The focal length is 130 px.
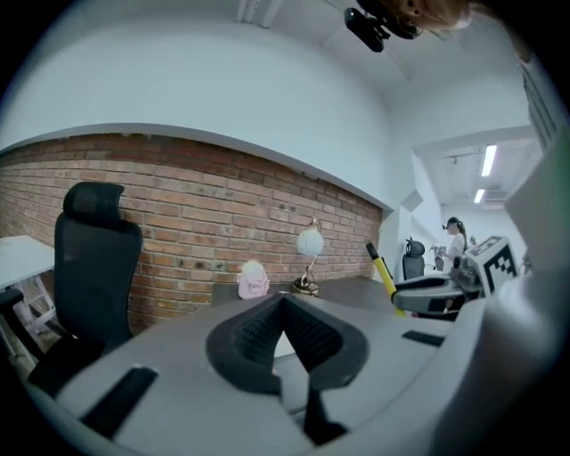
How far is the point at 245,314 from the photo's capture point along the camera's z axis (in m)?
0.067

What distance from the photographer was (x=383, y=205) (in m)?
1.052

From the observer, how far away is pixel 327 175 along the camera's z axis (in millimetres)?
737

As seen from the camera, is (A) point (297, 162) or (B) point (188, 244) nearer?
(B) point (188, 244)

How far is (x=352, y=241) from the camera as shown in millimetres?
1016

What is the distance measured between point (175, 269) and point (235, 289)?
0.301 metres

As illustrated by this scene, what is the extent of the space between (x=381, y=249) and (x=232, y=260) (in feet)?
4.545

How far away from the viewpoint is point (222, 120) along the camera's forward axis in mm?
453

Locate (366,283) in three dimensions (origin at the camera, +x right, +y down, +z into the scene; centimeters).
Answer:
(62.8, 42.5, 88.3)

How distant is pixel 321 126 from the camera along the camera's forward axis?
670 mm

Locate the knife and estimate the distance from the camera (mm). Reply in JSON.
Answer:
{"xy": [384, 273], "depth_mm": 172}

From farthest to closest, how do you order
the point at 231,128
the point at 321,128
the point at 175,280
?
the point at 321,128
the point at 175,280
the point at 231,128

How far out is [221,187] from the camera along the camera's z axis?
599 millimetres

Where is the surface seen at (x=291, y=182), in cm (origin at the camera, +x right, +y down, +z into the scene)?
(4.7, -26.6, 76.0)

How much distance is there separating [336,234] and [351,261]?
0.307 meters

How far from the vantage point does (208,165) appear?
1.856 feet

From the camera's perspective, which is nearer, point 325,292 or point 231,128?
point 231,128

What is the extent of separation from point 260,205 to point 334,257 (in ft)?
2.108
